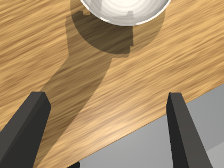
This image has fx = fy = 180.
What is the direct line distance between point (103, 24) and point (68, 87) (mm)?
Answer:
121 mm
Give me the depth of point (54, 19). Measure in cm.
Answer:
30.9 cm
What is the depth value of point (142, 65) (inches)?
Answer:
12.3 in
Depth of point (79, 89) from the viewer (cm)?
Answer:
31.5 cm
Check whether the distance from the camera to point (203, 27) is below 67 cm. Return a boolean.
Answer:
true
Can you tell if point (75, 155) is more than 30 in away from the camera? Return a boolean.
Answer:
false
